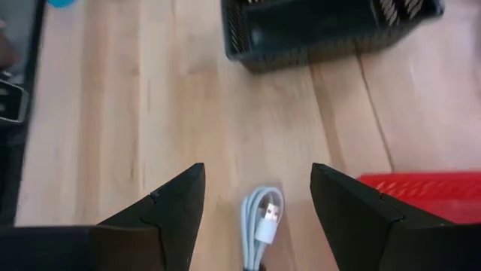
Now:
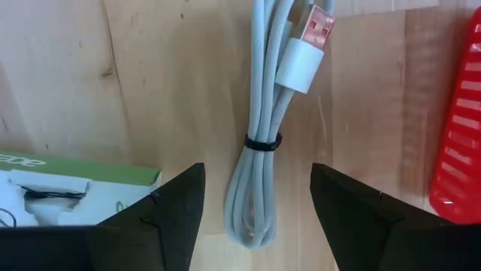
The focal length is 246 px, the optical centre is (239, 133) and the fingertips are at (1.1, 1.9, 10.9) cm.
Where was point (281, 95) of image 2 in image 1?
[258, 246]
